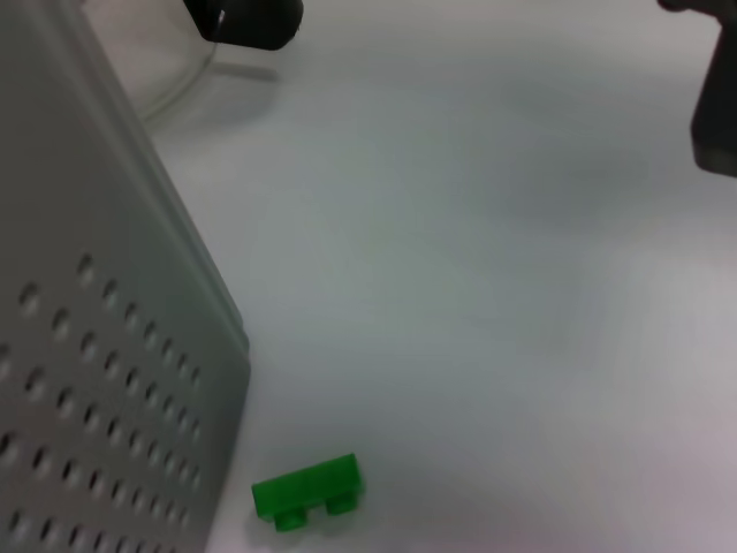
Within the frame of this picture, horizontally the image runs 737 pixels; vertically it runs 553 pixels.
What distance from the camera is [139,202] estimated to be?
0.14 m

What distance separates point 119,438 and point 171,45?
8.20 inches

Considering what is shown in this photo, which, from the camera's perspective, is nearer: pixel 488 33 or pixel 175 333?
pixel 175 333

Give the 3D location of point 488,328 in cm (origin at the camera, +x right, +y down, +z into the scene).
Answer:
(4.3, 1.6, 23.4)

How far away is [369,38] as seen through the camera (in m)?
0.29

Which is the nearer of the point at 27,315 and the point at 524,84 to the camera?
the point at 27,315

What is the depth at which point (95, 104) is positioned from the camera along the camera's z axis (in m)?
0.12

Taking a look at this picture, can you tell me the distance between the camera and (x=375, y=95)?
0.918ft

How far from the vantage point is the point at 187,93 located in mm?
290

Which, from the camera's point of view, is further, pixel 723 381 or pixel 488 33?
pixel 488 33

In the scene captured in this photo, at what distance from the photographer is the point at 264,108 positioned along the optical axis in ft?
0.93

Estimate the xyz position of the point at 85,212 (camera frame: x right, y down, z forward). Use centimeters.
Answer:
(-4.5, -1.1, 11.7)

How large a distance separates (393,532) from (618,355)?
0.297 ft

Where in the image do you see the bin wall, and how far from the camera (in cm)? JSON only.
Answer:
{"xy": [104, 381], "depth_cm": 13.1}

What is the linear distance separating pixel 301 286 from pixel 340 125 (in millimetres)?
70

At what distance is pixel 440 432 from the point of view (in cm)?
22.1

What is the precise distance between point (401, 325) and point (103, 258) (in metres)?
0.13

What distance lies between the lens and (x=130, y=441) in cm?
14.9
